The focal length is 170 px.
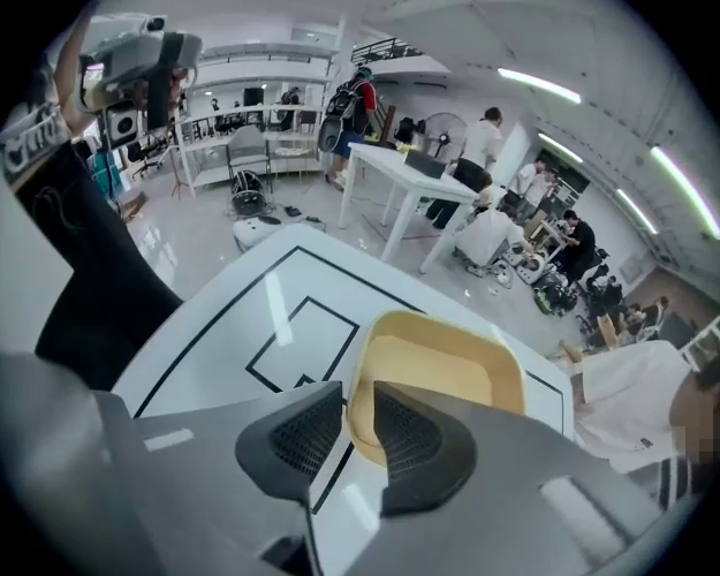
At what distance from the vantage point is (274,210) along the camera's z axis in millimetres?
1708

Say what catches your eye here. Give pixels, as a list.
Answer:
- yellow container [440,368]
- small outlined box [297,338]

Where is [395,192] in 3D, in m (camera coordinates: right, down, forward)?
(0.361, -0.960, 1.620)

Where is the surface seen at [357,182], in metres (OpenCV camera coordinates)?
(-0.034, -1.721, 2.598)

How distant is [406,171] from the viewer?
2.742 feet

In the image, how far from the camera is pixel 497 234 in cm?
135.6

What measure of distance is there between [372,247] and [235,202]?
1317mm

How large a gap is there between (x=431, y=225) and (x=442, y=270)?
87.6 centimetres

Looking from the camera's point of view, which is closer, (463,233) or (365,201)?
(463,233)

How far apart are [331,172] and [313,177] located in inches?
13.63

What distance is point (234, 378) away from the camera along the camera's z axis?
30.7 centimetres

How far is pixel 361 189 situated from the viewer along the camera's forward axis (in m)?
2.443

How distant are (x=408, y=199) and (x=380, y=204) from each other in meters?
1.567

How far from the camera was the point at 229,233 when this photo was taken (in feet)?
4.531

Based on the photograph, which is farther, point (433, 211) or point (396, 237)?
point (433, 211)

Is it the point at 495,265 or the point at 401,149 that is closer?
the point at 401,149

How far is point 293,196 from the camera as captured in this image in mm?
1972

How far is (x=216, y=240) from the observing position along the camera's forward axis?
4.251ft
